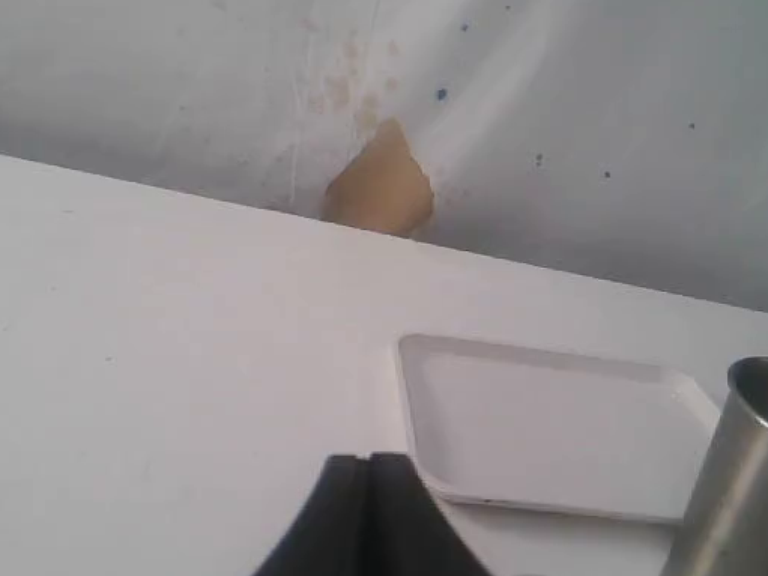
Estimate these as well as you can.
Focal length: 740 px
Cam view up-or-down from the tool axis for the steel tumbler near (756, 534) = down
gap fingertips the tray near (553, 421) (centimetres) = 41.1
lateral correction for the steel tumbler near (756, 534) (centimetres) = right by 17.2
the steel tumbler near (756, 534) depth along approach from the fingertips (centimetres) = 16.7
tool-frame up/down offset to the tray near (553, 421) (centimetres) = down by 18.4
